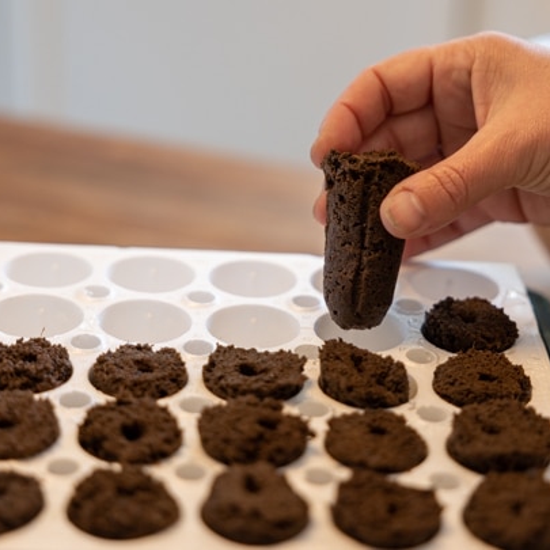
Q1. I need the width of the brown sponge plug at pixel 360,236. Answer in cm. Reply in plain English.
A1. Edge to edge, the brown sponge plug at pixel 360,236 spans 2.6 cm.

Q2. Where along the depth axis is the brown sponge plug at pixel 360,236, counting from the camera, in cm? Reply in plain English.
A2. From where the picture was taken, the brown sponge plug at pixel 360,236 is about 51.5 cm away.

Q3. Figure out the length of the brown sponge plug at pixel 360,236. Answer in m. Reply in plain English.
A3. The estimated length of the brown sponge plug at pixel 360,236 is 0.058 m.

